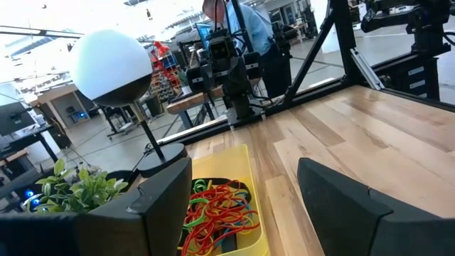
How far is the translucent yellow bin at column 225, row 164 displaced sideways from the gripper fingers (inches)?
0.8 inches to the left, approximately.
What forward distance along the gripper's axis separates the fingertips from the translucent yellow bin (inches)?
12.3 inches more.
